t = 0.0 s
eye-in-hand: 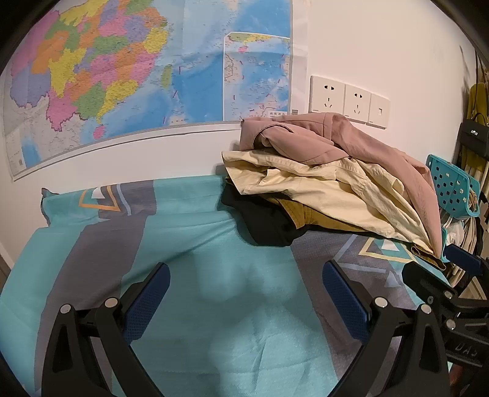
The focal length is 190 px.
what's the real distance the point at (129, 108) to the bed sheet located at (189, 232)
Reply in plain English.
Around 10.8 inches.
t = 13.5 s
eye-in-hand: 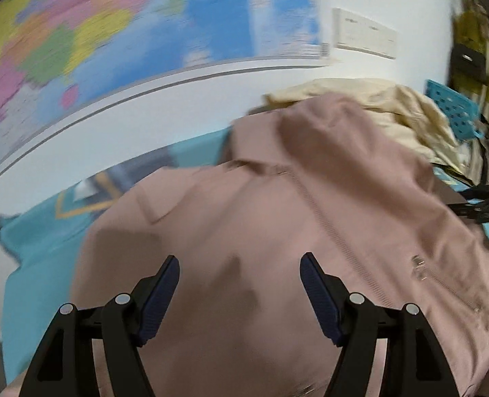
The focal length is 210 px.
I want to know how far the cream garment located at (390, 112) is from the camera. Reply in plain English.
That's 9.1 inches.
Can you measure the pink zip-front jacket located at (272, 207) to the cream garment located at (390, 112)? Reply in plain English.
~9.2 inches
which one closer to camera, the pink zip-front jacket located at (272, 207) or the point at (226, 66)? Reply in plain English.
That's the pink zip-front jacket located at (272, 207).
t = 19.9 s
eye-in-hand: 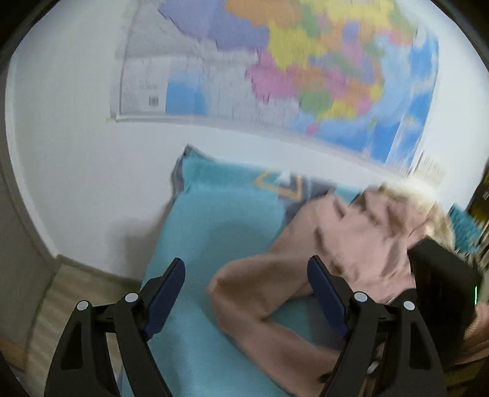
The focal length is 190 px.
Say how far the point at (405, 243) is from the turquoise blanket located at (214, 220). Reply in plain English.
The distance is about 17.5 inches.
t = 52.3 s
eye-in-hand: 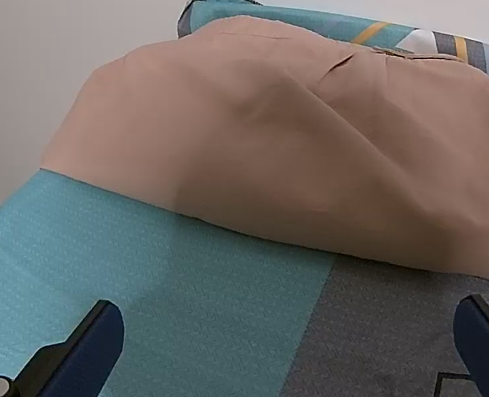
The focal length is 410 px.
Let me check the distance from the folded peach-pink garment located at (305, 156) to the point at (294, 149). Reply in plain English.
My estimate is 0.3 inches.
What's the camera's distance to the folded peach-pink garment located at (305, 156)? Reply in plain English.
The folded peach-pink garment located at (305, 156) sits about 8.6 inches away.
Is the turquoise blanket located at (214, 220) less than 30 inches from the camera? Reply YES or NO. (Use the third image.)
YES
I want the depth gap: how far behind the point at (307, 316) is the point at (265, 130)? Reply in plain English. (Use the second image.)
5.4 inches.
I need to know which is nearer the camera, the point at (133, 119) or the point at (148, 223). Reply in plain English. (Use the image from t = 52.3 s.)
The point at (148, 223) sits closer.
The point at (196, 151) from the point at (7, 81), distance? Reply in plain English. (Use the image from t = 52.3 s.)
Estimated: 29.0 inches.
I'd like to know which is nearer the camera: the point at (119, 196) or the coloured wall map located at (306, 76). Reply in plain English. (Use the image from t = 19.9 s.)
It's the coloured wall map located at (306, 76).
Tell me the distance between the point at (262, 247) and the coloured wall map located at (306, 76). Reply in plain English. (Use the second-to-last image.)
Just about 15.0 inches.
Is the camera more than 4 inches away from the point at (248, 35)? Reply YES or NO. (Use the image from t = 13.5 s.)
YES
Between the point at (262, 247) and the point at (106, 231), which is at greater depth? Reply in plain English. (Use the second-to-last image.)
The point at (106, 231), it's more distant.
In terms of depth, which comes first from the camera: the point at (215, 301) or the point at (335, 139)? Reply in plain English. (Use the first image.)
The closer one is the point at (215, 301).
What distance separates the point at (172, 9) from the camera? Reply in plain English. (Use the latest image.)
Roughly 18.5 inches from the viewpoint.
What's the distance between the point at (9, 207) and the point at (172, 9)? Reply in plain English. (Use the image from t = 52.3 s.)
Looks like 13.0 inches.
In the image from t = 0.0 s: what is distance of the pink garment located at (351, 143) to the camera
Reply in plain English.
9.9 inches from the camera.
